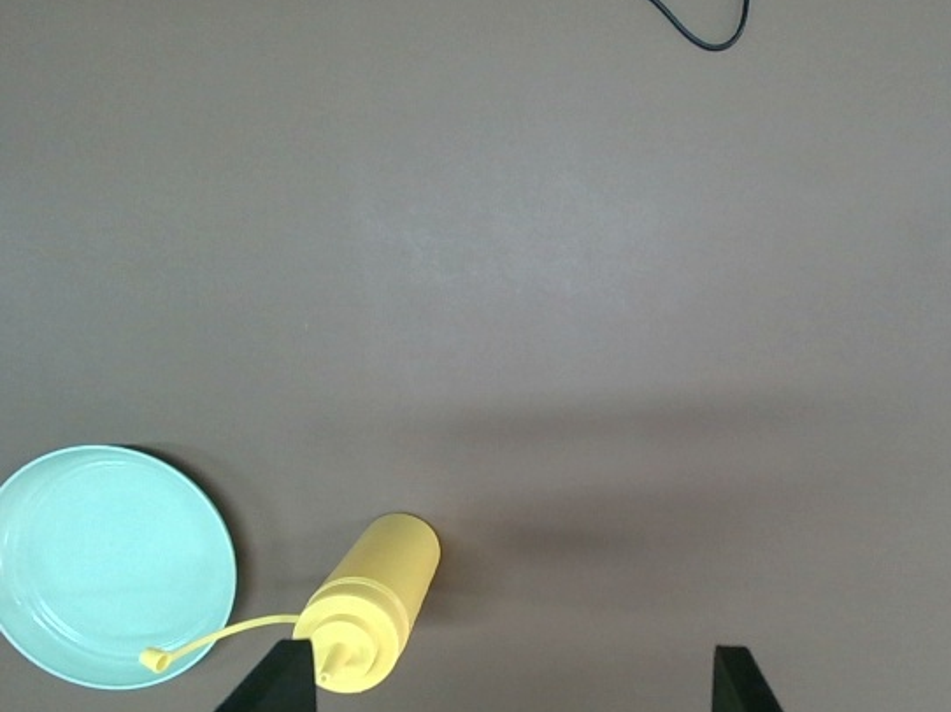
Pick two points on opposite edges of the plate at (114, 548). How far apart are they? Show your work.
Physical size ≈ 19.7 cm
Edge pixels: (118, 448), (118, 688)
Size in pixels = 688 − 448 = 240 px
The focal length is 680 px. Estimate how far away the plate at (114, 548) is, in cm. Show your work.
Distance = focal length × physical size / size in pixels = 680 × 19.7 / 240 = 55.8 cm
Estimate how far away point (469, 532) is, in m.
0.548
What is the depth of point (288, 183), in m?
0.507
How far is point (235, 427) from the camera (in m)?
0.534
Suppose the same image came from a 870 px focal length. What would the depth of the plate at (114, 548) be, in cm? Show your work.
Distance = focal length × physical size / size in pixels = 870 × 19.7 / 240 = 71.4 cm
